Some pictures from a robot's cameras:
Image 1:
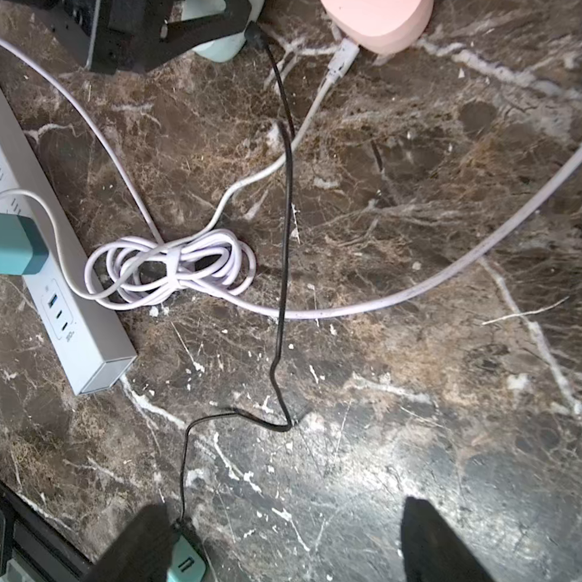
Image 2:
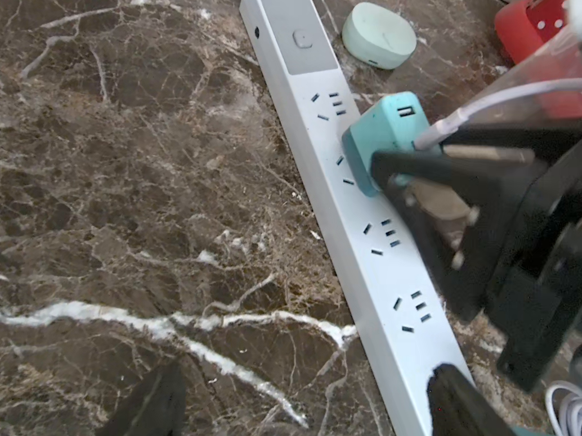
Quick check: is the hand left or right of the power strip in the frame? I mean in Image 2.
Left.

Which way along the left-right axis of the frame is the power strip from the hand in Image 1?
Left.

